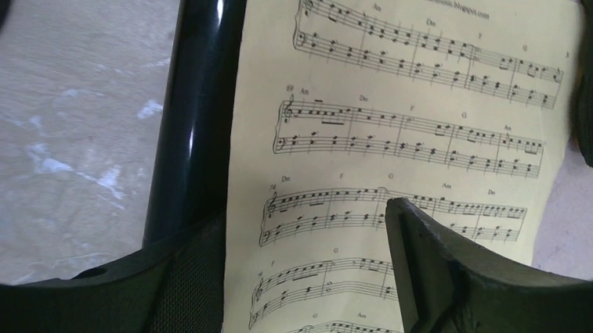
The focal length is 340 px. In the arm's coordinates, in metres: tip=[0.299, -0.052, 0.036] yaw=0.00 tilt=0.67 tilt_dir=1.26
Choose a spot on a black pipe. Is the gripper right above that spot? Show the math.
Black pipe: at (196, 98)
Where the gripper would land: (311, 189)
Offset right in the image ≈ -0.048 m
Offset up in the image ≈ 0.047 m
Image right, in the arm's axes = (cos(yaw), sin(yaw)) = (cos(0.00), sin(0.00)) = (1.000, 0.000)
Image up, in the arm's axes = (-sin(yaw), cos(yaw)) = (0.000, 1.000)
Move = offset right × image right + offset up × image up = -0.048 × (1.000, 0.000) + 0.047 × (0.000, 1.000) = (-0.048, 0.047) m
Target = tip + move = (0.299, -0.052) + (-0.048, 0.047) = (0.251, -0.005) m
Distance to move = √((-0.048)² + 0.047²) = 0.067 m
Lined up (within 0.02 m)? 0.067 ≥ 0.02, so no
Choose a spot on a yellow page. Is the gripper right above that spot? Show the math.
Yellow page: at (408, 137)
Where the gripper would land: (311, 189)
Offset right in the image ≈ 0.052 m
Offset up in the image ≈ 0.024 m
Image right, in the arm's axes = (cos(yaw), sin(yaw)) = (cos(0.00), sin(0.00)) = (1.000, 0.000)
Image up, in the arm's axes = (-sin(yaw), cos(yaw)) = (0.000, 1.000)
Move = offset right × image right + offset up × image up = 0.052 × (1.000, 0.000) + 0.024 × (0.000, 1.000) = (0.052, 0.024) m
Target = tip + move = (0.299, -0.052) + (0.052, 0.024) = (0.351, -0.028) m
Distance to move = √(0.052² + 0.024²) = 0.057 m
Lined up (within 0.02 m)? 0.057 ≥ 0.02, so no
